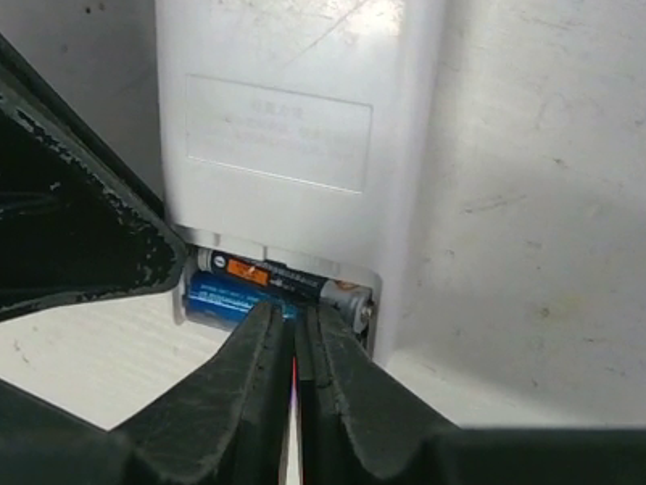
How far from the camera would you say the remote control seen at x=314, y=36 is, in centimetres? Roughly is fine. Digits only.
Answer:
12
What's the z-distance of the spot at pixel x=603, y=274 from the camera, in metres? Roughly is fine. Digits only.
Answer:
0.14
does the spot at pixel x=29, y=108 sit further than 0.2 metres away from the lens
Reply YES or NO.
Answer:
NO
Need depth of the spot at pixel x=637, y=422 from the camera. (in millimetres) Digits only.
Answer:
157
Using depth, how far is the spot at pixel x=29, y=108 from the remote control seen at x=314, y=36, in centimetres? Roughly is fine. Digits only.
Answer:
5
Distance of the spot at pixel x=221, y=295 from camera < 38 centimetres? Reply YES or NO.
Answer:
YES
